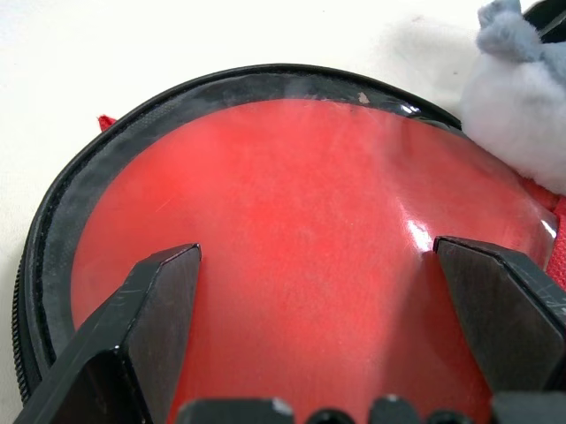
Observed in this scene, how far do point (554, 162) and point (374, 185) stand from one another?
6.4 cm

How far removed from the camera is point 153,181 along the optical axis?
0.387 ft

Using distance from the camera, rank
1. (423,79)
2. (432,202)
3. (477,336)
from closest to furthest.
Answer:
(477,336)
(432,202)
(423,79)

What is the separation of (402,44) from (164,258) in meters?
0.204

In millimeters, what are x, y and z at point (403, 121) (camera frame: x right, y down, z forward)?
(48, -37, 140)

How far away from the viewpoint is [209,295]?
0.320 feet

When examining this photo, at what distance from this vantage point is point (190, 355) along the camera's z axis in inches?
3.49

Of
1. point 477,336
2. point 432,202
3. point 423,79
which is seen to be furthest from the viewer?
point 423,79

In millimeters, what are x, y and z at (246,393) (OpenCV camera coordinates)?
(-9, 43, 84)

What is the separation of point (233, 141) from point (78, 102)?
0.099 meters

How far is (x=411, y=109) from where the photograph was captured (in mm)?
147

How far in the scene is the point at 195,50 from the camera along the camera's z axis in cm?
20.5

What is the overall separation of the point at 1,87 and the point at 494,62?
23.2 centimetres

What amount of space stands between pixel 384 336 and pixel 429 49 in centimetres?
19.1

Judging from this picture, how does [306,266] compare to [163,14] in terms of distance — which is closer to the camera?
[306,266]

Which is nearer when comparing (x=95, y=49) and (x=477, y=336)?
(x=477, y=336)

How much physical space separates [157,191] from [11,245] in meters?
0.065

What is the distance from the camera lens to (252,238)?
4.25 inches

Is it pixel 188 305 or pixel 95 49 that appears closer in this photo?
pixel 188 305

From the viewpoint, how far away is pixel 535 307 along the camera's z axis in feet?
0.206

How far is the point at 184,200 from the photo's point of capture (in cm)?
11.4

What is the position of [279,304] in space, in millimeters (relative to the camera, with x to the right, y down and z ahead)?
(-1, 25, 97)

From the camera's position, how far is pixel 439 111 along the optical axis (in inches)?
5.69
